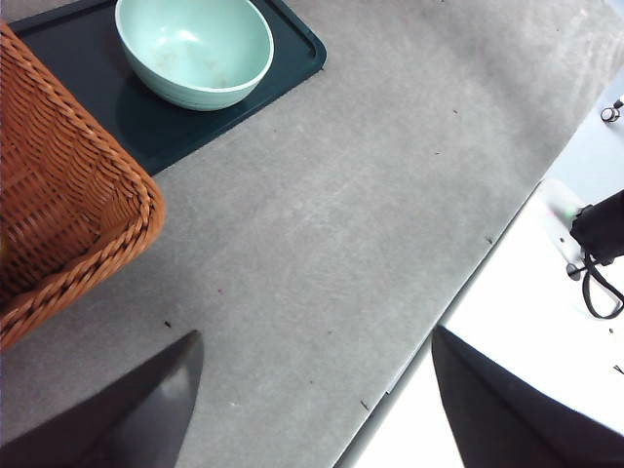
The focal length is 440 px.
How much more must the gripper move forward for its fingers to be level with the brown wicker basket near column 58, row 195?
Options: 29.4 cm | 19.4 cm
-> 19.4 cm
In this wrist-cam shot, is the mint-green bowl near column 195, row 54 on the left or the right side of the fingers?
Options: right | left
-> left
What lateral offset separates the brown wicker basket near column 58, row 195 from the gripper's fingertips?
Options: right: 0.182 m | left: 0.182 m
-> left: 0.182 m
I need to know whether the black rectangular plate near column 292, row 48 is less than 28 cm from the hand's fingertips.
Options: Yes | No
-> No
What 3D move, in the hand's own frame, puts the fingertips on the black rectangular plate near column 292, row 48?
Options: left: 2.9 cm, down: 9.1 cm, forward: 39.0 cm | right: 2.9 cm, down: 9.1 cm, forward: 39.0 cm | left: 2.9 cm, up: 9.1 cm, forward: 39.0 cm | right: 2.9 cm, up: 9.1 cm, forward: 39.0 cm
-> left: 2.9 cm, up: 9.1 cm, forward: 39.0 cm
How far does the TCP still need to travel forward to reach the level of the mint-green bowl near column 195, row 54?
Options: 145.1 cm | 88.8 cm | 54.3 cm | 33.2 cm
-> 33.2 cm
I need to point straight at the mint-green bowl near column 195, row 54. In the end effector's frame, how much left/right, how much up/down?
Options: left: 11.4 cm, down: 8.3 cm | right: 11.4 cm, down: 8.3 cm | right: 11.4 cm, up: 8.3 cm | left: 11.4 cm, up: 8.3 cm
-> left: 11.4 cm, up: 8.3 cm
